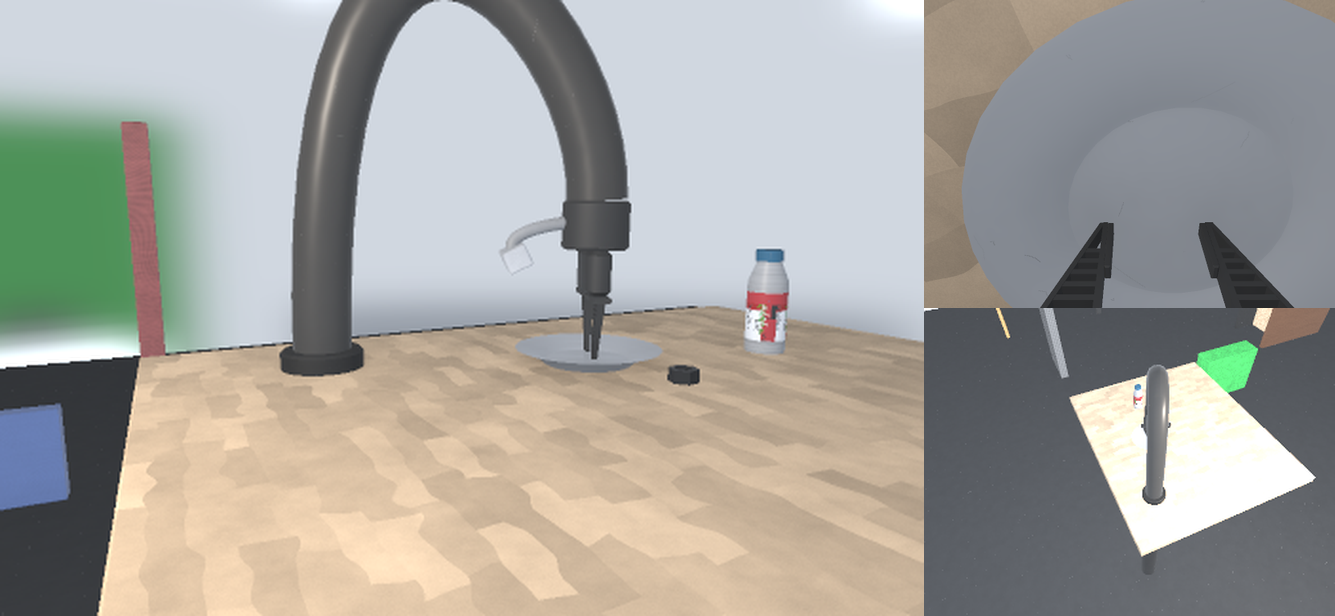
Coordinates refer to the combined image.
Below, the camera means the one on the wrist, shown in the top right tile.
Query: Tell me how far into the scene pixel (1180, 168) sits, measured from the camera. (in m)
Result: 0.115m.
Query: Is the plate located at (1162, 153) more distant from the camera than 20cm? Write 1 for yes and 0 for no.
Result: 0
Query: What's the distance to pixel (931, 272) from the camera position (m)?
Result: 0.143m.
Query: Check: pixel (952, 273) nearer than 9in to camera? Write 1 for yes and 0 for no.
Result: 1
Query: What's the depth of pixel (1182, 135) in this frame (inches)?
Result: 4.3in.
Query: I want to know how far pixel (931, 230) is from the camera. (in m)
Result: 0.133m.
